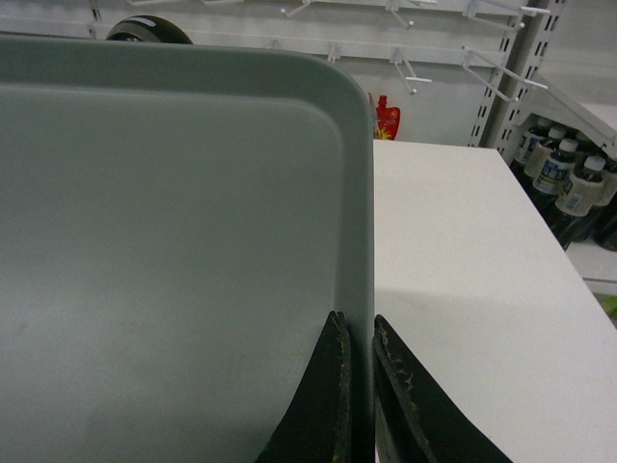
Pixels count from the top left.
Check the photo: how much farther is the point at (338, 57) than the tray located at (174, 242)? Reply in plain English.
It's 71.2 cm farther away.
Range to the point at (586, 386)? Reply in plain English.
25.8 cm from the camera.
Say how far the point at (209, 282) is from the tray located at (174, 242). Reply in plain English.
Somewhere around 1.8 cm.
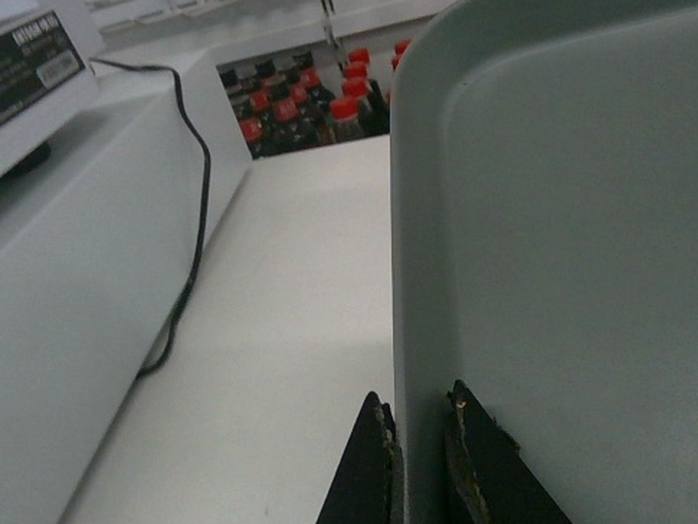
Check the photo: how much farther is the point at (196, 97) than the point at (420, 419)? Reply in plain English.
It's 35.7 cm farther away.
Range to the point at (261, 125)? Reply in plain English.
83.4 cm from the camera.
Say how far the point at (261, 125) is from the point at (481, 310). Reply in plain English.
Somewhere around 76.1 cm.
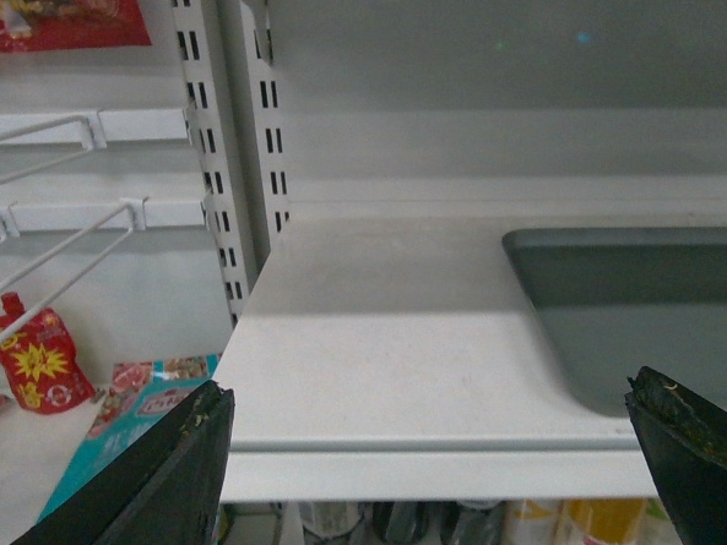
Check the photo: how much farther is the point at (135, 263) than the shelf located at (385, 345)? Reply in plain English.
It's 25.8 cm farther away.
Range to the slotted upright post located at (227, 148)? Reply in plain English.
57.3 cm from the camera.
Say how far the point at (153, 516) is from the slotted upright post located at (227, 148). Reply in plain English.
Somewhere around 54.4 cm.
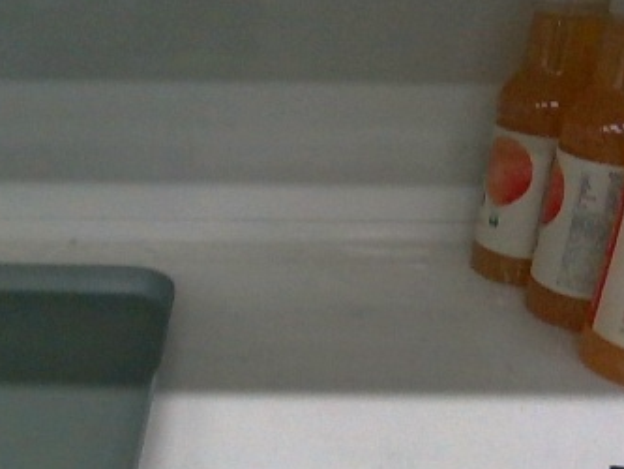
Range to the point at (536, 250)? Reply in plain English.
49.5 cm from the camera.
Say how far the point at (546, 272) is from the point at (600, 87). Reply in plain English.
Somewhere around 11.2 cm.
